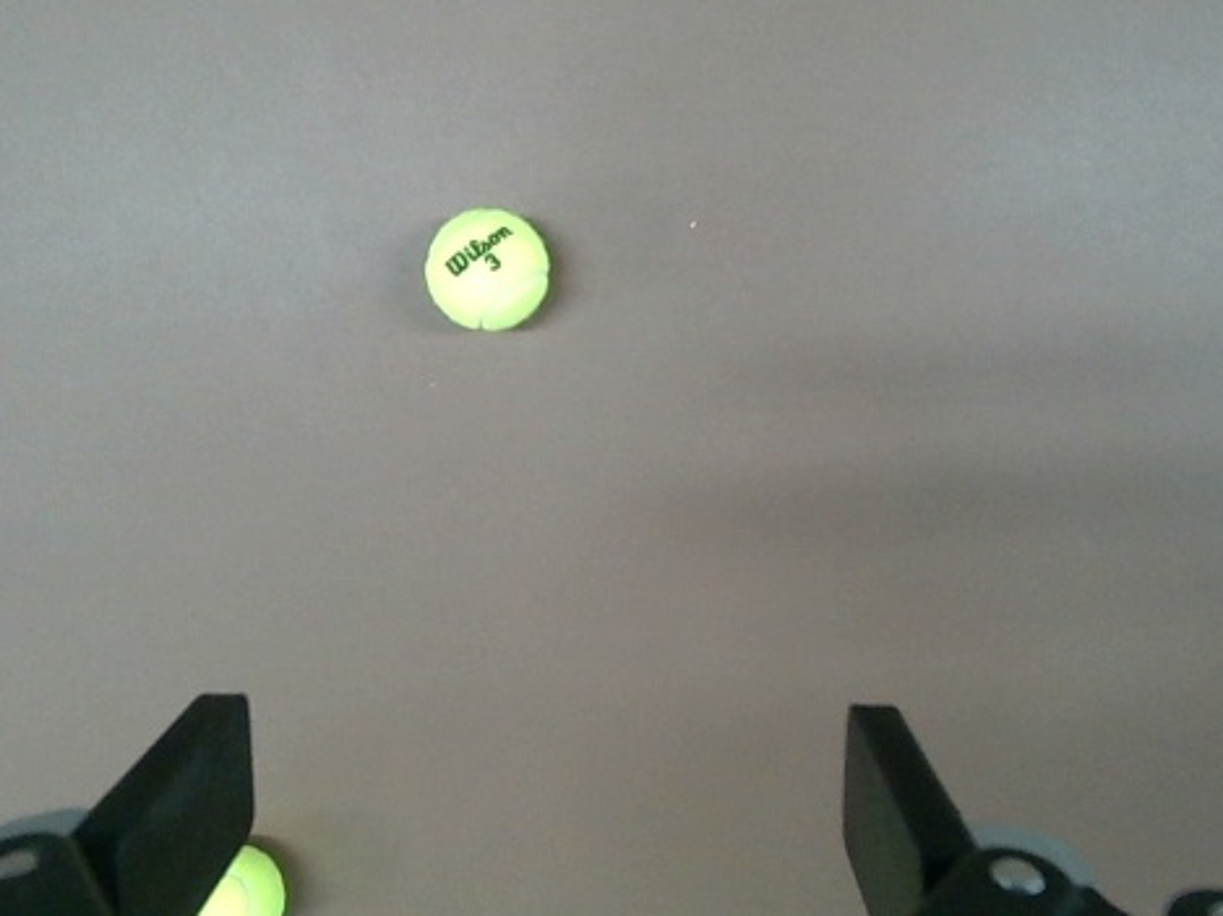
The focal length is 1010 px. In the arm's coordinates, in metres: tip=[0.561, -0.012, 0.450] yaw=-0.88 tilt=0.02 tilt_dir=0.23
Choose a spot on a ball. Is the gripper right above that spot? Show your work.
Ball: at (486, 264)
Where the gripper would land: (591, 429)
Error right in the picture ≈ -0.054 m
Error up in the picture ≈ 0.098 m
Picture right, in the arm's axes = (cos(yaw), sin(yaw)) = (cos(-0.88), sin(-0.88)) = (0.637, -0.771)
Picture up, in the arm's axes = (-sin(yaw), cos(yaw)) = (0.771, 0.637)
Move = error right × picture right + error up × picture up = -0.054 × (0.637, -0.771) + 0.098 × (0.771, 0.637) = (0.041, 0.104) m
Target = tip + move = (0.561, -0.012) + (0.041, 0.104) = (0.602, 0.092) m
Distance to move = √(0.041² + 0.104²) = 0.112 m
Lined up (within 0.02 m)? 0.112 ≥ 0.02, so no
